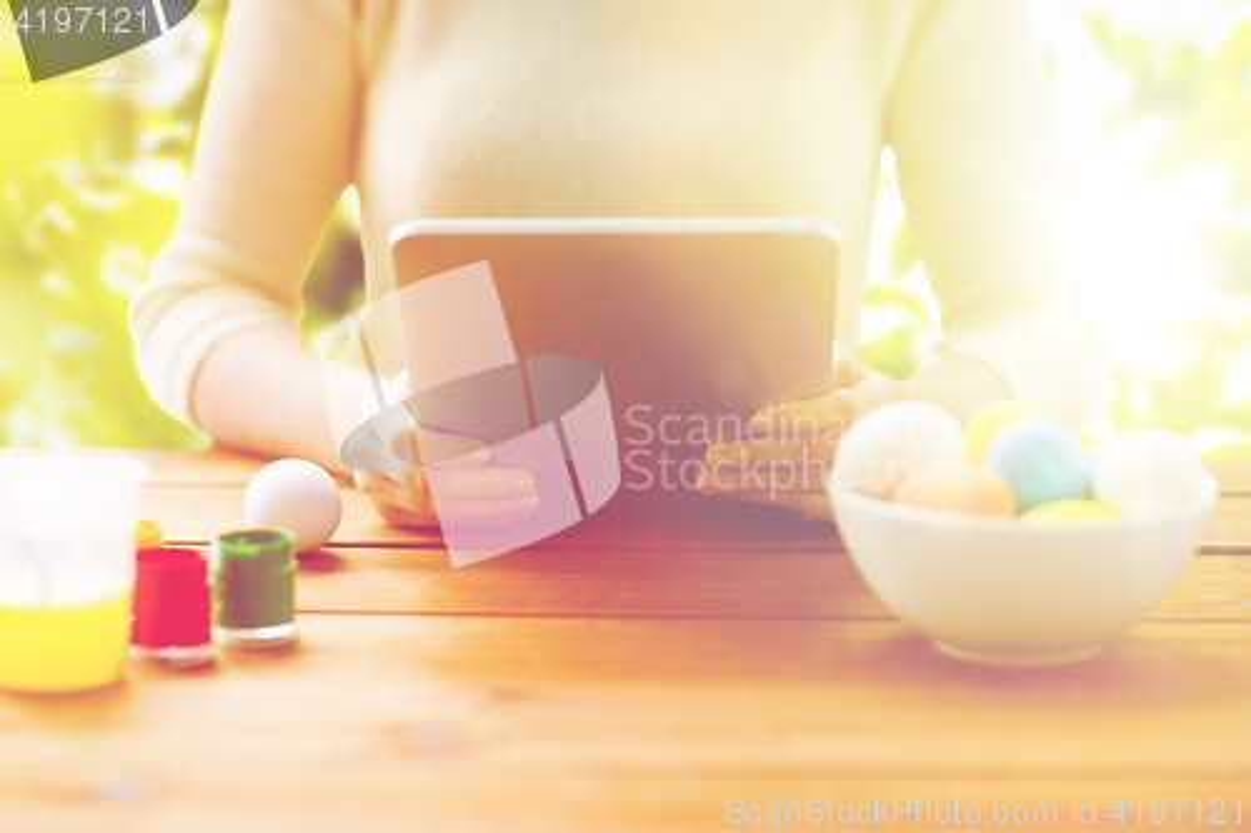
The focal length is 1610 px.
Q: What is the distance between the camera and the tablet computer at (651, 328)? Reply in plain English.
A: It's about 84.2 centimetres away.
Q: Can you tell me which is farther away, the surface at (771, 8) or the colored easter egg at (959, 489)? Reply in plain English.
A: The surface at (771, 8) is deeper.
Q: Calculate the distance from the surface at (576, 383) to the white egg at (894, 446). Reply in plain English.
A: The distance is about 20.8 centimetres.
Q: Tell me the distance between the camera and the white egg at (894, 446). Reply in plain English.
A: Depth: 73.4 centimetres.
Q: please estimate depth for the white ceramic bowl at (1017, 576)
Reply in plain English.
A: Its depth is about 65.7 centimetres.
